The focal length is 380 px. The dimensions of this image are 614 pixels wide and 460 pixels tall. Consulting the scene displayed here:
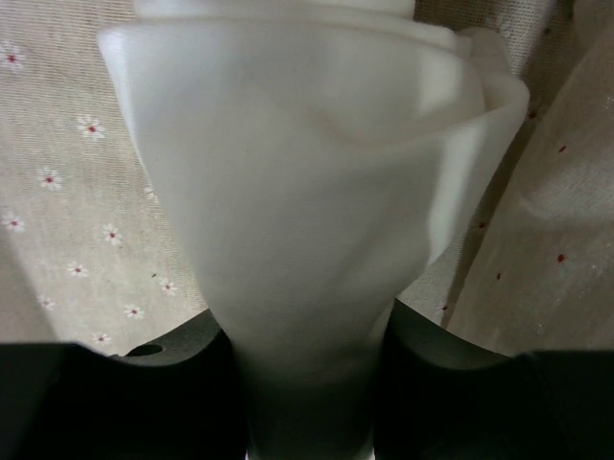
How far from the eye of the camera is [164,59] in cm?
6.9

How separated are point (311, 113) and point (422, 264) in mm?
42

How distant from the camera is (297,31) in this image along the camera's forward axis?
0.068 meters

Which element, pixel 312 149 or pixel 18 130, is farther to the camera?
pixel 18 130

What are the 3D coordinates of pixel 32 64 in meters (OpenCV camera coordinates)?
(-0.102, -0.061, 0.135)

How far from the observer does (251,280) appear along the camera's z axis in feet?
0.260

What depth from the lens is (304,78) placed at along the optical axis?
0.070m

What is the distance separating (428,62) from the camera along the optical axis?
76 mm

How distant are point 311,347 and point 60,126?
13.4cm

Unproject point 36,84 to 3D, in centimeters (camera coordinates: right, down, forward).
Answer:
(-10.3, -5.5, 13.8)

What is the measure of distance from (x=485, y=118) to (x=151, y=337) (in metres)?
0.194

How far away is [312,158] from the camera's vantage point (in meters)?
0.070

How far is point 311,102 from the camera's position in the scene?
7.2 cm

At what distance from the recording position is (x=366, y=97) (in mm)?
74

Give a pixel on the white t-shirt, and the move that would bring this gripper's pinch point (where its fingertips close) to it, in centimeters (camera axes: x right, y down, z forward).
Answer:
(307, 212), offset (0.1, -2.2, -7.6)

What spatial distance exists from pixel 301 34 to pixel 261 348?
61 millimetres

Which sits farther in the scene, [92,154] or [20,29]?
[92,154]

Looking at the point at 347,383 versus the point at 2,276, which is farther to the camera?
the point at 2,276
